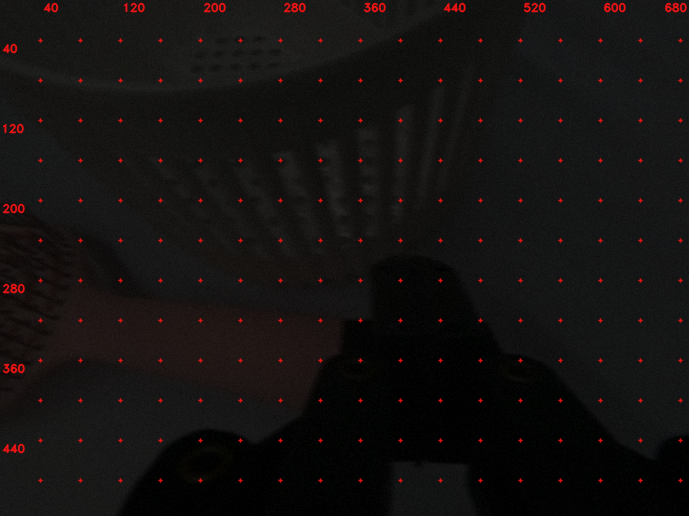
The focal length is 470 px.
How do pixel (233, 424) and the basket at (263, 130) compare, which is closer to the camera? the basket at (263, 130)
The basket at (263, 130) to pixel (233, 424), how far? 10.3 cm
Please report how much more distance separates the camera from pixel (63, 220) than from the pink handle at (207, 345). 5.0 cm
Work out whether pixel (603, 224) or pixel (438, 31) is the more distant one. pixel (603, 224)
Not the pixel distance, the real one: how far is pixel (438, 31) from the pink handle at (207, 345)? 10.1 cm
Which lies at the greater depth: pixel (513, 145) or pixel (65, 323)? pixel (513, 145)
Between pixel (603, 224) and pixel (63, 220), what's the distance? 20.2 cm
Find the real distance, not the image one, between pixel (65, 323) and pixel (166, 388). 3.6 cm
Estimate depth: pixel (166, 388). 15.5 cm
